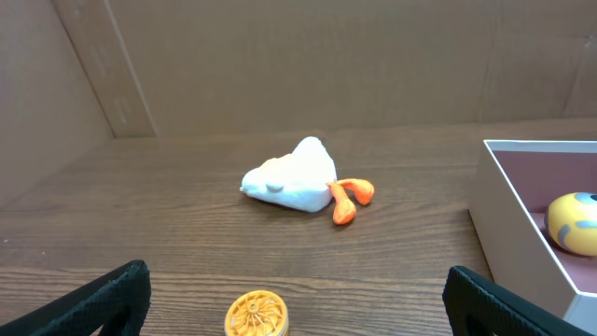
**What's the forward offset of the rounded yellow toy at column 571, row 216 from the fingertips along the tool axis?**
0.155 metres

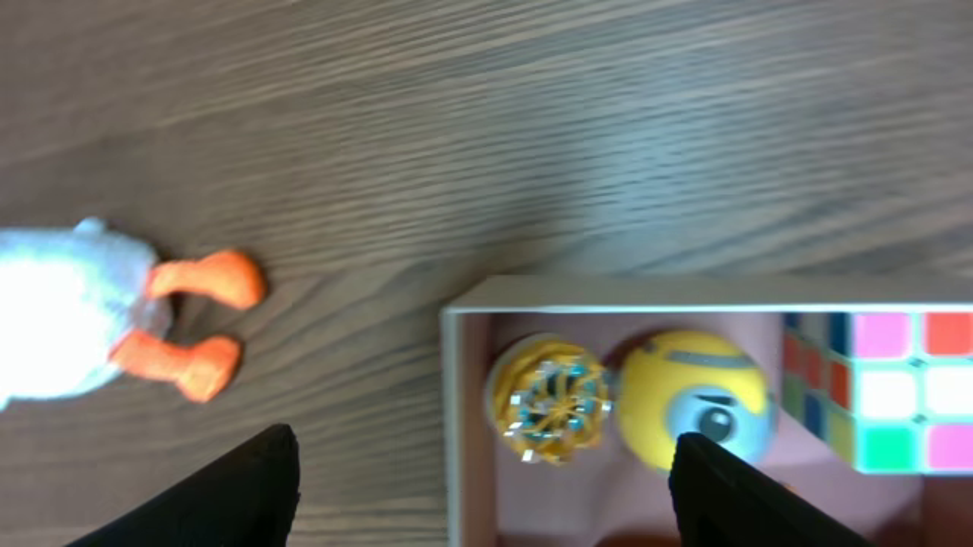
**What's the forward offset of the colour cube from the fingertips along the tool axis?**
0.057 metres

